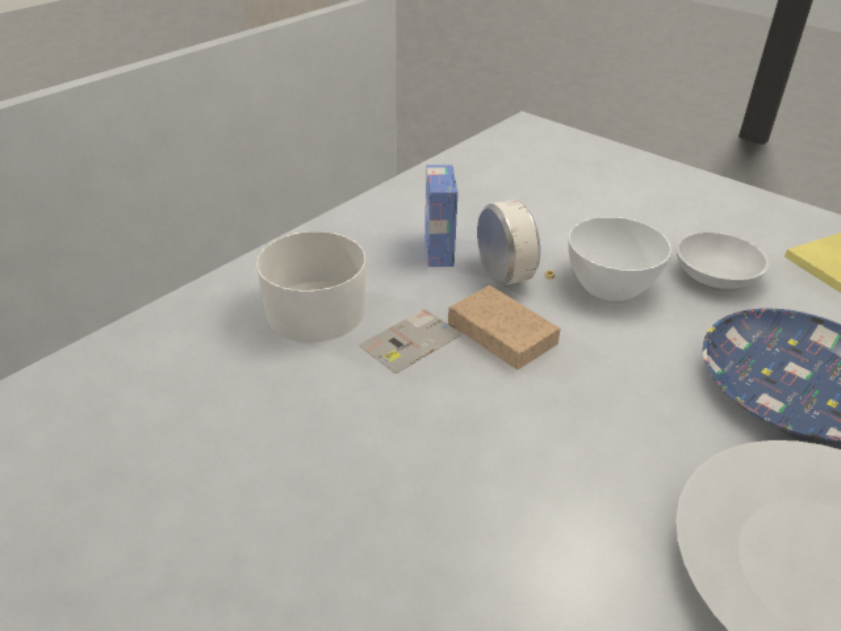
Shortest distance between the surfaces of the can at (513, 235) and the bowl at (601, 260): 3 centimetres
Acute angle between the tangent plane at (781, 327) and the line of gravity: 58 degrees
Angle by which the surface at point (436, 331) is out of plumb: 90 degrees
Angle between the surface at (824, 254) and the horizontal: 0 degrees
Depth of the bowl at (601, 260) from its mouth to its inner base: 5 centimetres
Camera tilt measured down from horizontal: 38 degrees
